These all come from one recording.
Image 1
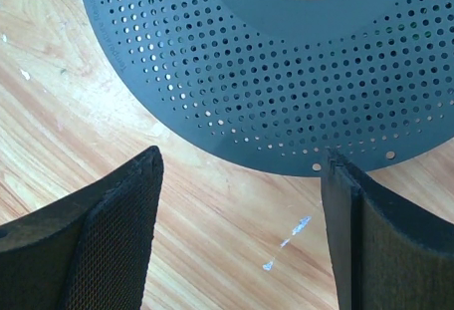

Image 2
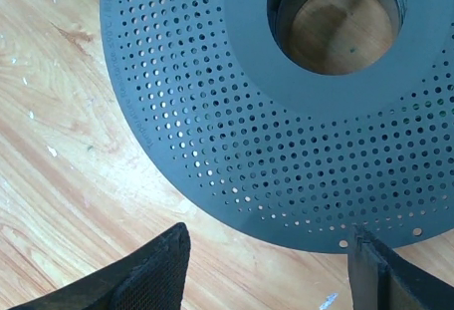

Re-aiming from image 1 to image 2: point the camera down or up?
up

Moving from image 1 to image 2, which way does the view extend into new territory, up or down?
up

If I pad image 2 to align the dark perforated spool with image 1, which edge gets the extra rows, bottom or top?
bottom

